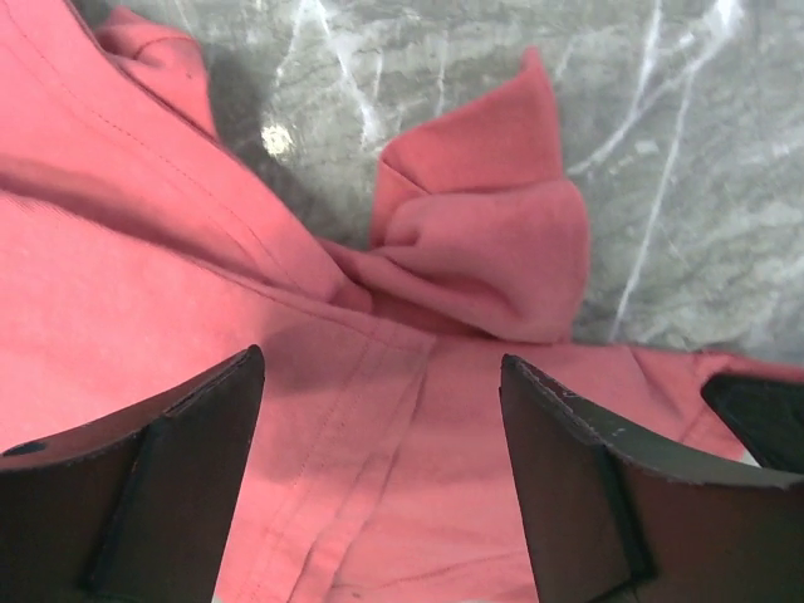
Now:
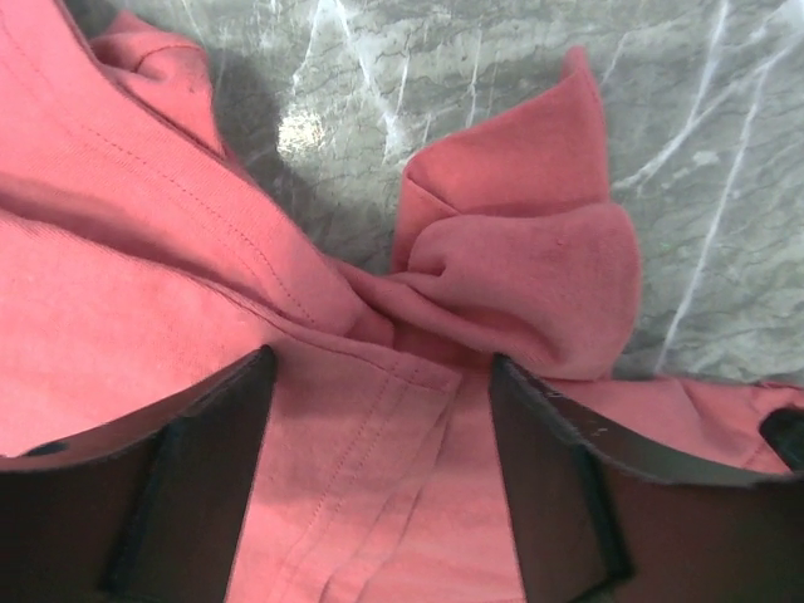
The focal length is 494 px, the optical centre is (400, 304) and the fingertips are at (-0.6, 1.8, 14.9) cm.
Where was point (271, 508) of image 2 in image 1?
[257, 473]
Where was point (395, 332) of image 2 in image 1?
[373, 300]
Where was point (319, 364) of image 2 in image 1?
[304, 330]
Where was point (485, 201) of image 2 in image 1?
[453, 183]
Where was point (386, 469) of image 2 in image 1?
[366, 429]
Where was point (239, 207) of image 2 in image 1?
[231, 186]
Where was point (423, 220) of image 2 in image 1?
[398, 200]
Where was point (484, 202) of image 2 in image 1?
[452, 185]
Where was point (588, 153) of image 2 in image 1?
[544, 139]
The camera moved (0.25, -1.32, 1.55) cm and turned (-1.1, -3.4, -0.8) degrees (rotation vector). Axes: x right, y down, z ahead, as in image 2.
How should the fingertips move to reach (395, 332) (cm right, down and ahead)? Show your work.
Match in image 1: (373, 300)
Lens distortion: small
Without the rotation = (373, 300) rotated by (1.1, 3.4, 0.8) degrees = (402, 290)
Shift in y = 290 − 332 = -42 px
Pixels from centre = 290 − 304 = -14 px
Depth = (focal length × move down − pixels from centre × move ahead) / shift = (494 × (-1.32) − (-14) × 1.55) / (-42) = (-652.08 − (-21.7)) / (-42) = -630.38 / (-42) = 15.0 cm
Right of the camera = (x − centre x) × depth / focal length = (395 − 400) × 15.0 / 494 = -0.2 cm
Down from the camera = (y − centre y) × depth / focal length = (332 − 304) × 15.0 / 494 = 0.9 cm
Offset = (right, down, depth) − fingertips = (-0.2, 0.9, 15.0) − (-0.6, 1.8, 14.9) = (0.4, -0.9, 0.1) cm
Between the fingers? maybe
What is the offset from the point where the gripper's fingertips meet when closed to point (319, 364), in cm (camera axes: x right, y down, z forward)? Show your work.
Match in image 1: (304, 330)
Lens distortion: small
Without the rotation = (304, 330) rotated by (1.1, 3.4, 0.8) degrees = (334, 319)
Shift in y = 319 − 364 = -45 px
Pixels from centre = 319 − 304 = 15 px
Depth = (focal length × move down − pixels from centre × move ahead) / shift = (494 × (-1.32) − 15 × 1.55) / (-45) = (-652.08 − 23.25) / (-45) = -675.33 / (-45) = 15.0 cm
Right of the camera = (x − centre x) × depth / focal length = (319 − 400) × 15.0 / 494 = -2.5 cm
Down from the camera = (y − centre y) × depth / focal length = (364 − 304) × 15.0 / 494 = 1.8 cm
Offset = (right, down, depth) − fingertips = (-2.5, 1.8, 15.0) − (-0.6, 1.8, 14.9) = (-1.9, 0.0, 0.1) cm
Between the fingers? yes
